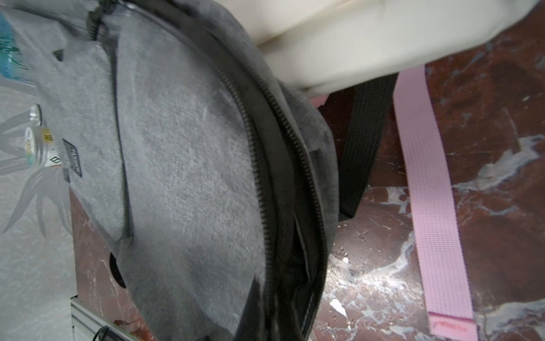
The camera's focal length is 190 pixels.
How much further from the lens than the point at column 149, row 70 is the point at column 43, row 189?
431 mm
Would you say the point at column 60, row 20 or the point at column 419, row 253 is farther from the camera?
The point at column 60, row 20
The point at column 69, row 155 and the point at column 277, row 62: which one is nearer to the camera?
The point at column 277, row 62
